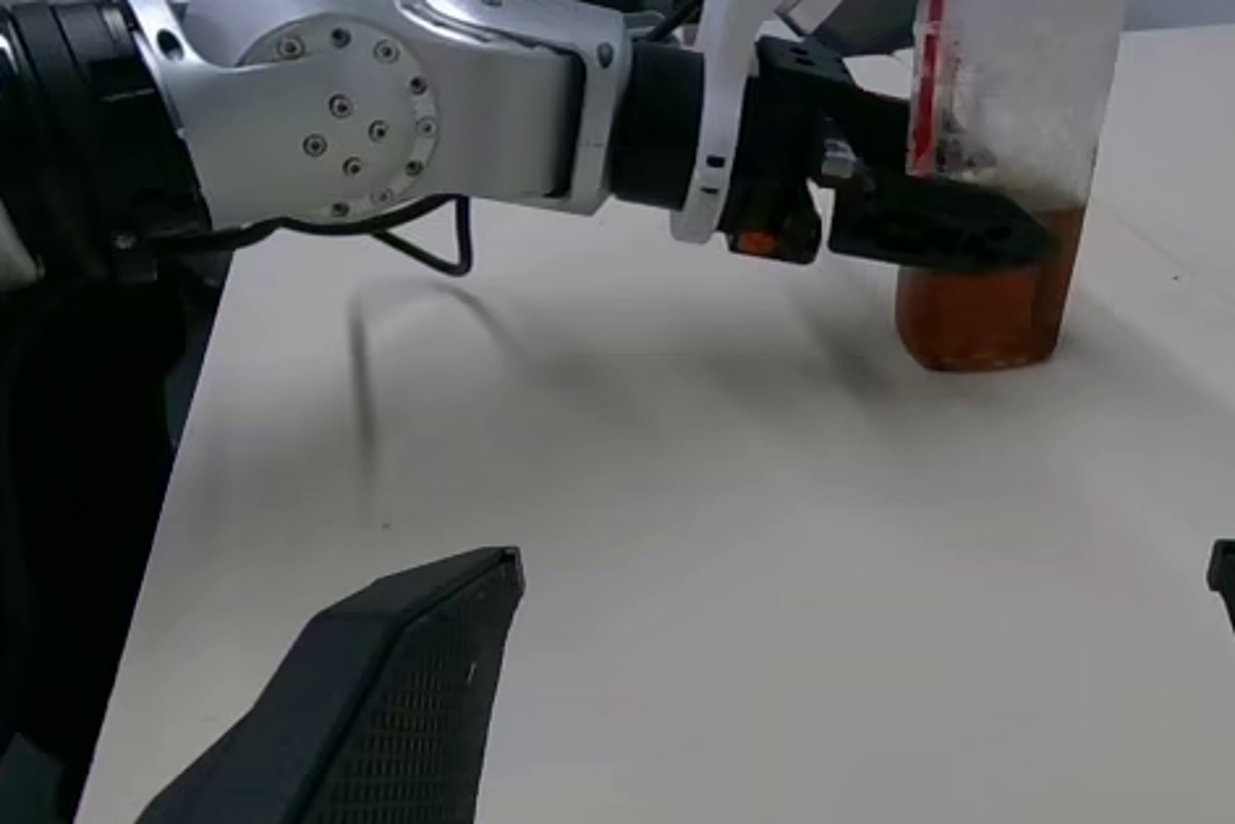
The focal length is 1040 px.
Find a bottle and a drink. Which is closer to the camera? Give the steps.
Bottle: pixel (1021, 11), depth: about 31.2 cm
Drink: pixel (992, 323), depth: about 37.5 cm
Comparison: 31.2 < 37.5
Closer: bottle
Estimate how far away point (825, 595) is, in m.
0.293
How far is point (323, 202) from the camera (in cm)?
29.3
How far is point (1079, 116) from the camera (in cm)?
33.4
